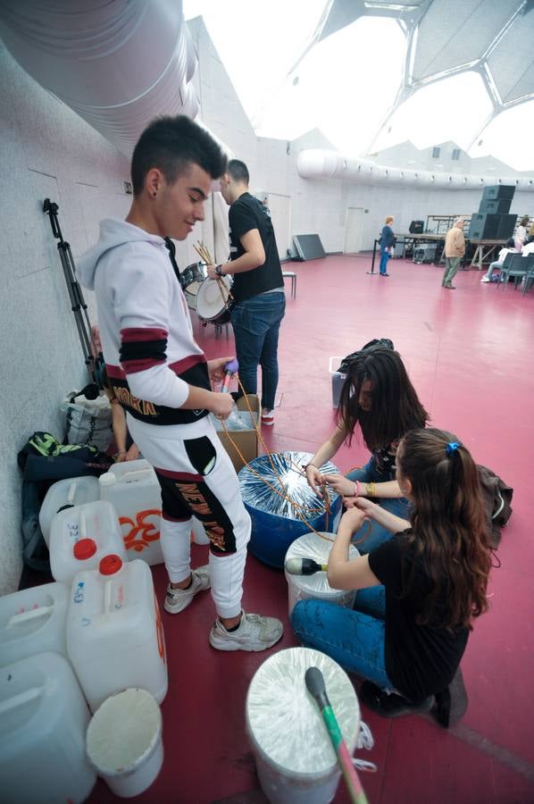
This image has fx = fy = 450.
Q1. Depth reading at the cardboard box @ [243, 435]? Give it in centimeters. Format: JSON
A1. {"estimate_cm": 189.1}

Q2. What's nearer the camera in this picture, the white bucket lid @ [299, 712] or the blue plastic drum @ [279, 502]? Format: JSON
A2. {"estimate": "white bucket lid"}

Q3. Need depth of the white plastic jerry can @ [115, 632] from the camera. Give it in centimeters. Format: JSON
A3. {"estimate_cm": 103.7}

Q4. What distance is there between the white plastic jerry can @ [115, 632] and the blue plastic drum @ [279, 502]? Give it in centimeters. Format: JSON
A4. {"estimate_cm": 65.7}

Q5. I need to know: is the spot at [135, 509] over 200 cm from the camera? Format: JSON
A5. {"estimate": false}

